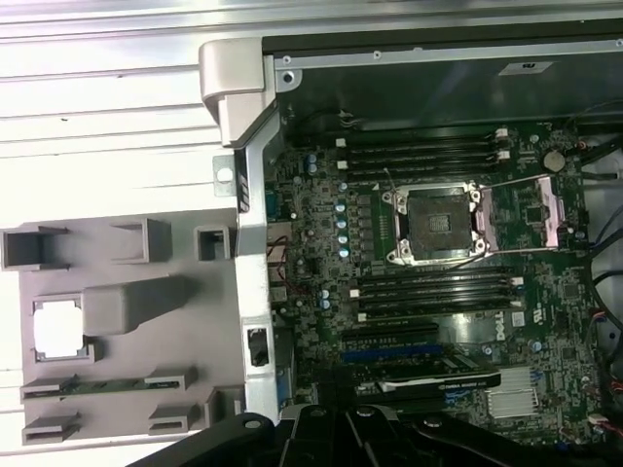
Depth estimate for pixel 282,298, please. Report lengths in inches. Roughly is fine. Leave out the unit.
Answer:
13
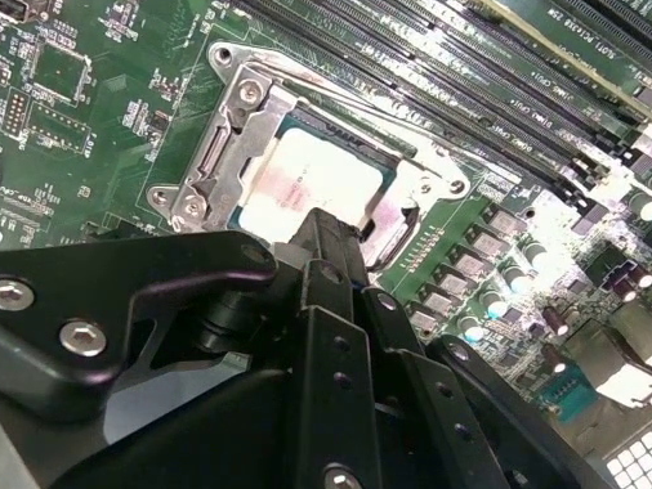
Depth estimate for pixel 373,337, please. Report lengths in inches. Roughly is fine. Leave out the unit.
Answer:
4
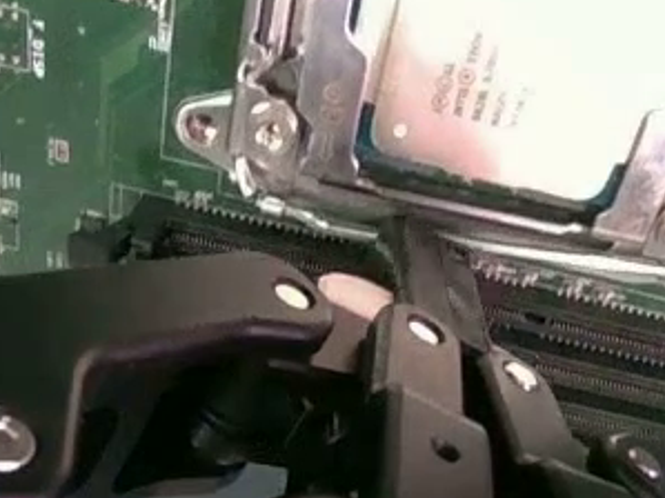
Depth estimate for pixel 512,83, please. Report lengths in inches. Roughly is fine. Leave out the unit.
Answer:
5
